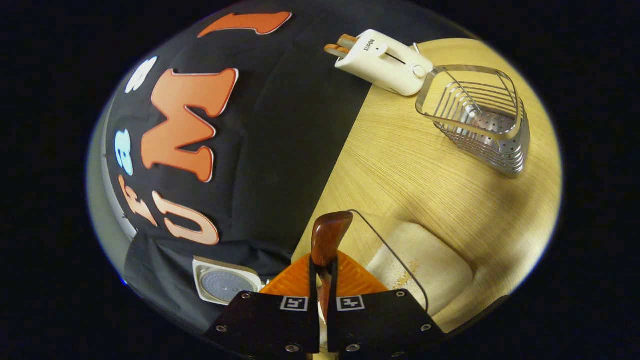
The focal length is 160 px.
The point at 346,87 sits 39 cm from the camera.
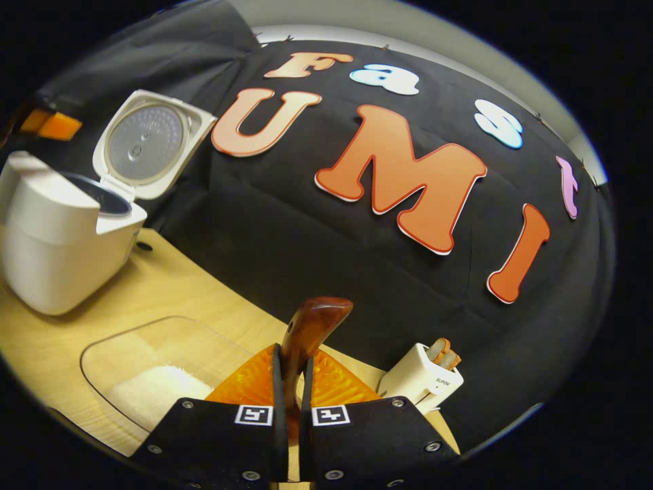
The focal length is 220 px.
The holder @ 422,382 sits 29 cm from the camera.
